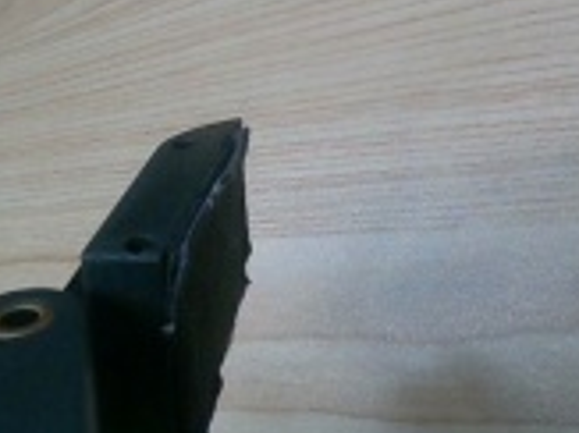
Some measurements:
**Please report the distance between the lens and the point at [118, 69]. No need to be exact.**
~20 centimeters

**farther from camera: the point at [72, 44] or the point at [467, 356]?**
the point at [72, 44]

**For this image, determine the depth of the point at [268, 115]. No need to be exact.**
~16 centimeters

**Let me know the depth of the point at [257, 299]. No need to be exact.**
~14 centimeters

